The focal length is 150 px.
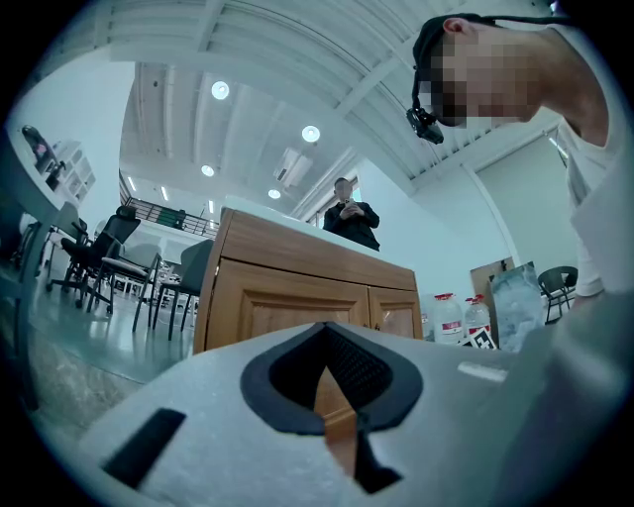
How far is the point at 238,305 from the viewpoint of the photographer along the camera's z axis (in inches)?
6.38

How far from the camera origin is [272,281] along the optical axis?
0.198 m

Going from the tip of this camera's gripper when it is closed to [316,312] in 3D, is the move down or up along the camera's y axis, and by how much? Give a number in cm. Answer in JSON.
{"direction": "down", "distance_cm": 4.5}

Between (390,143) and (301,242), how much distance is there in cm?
260.4

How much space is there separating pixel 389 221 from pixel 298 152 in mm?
3957

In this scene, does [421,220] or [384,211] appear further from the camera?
[384,211]

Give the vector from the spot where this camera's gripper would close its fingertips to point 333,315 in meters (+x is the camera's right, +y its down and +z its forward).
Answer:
(0.013, 0.058, 0.135)

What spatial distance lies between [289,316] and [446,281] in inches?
99.79

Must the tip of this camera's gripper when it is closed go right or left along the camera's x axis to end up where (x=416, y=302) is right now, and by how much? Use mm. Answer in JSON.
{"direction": "right", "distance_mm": 308}

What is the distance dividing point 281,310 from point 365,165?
474.0 centimetres

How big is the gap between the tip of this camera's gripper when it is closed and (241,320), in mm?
120

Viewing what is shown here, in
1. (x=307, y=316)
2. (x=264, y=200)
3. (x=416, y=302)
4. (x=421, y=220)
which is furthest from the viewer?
(x=264, y=200)

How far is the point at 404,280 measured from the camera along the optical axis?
42.7 centimetres

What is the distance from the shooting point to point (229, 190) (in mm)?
6219

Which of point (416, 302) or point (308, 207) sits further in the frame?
point (308, 207)

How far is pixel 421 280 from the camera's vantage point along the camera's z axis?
2.157m

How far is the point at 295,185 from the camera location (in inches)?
233.51

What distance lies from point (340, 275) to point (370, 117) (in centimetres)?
237.3

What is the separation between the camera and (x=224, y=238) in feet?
0.568

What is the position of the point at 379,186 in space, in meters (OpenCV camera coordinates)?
(1.428, -1.564, 3.334)

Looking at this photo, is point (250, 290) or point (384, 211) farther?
point (384, 211)

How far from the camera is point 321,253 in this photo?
0.862ft

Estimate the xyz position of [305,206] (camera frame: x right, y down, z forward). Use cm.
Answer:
(-68.1, -197.1, 643.7)

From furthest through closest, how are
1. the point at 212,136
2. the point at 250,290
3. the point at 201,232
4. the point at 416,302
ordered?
1. the point at 201,232
2. the point at 212,136
3. the point at 416,302
4. the point at 250,290

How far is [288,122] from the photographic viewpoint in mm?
3954

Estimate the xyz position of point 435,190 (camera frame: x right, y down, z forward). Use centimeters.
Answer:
(205.8, -108.9, 220.3)

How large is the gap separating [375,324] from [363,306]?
5.4 cm
